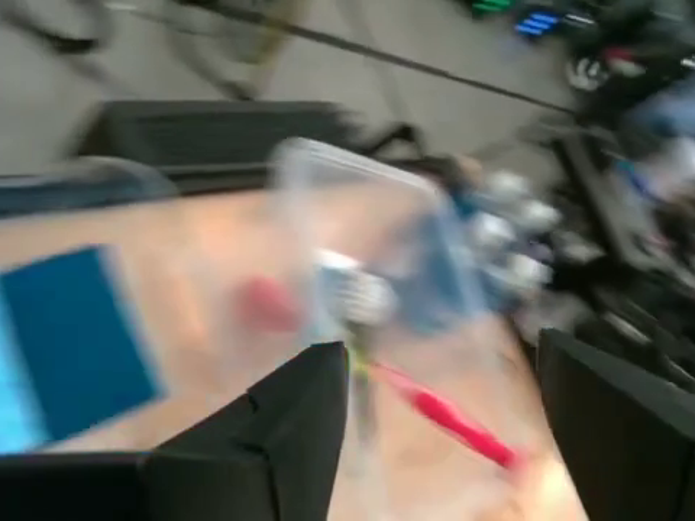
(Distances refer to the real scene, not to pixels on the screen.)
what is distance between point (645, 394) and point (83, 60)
1635 mm

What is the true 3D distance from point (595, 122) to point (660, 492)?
1191 mm

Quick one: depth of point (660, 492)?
59 mm

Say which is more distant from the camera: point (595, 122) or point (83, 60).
point (83, 60)

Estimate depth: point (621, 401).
68 mm

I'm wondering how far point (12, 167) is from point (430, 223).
1128 mm

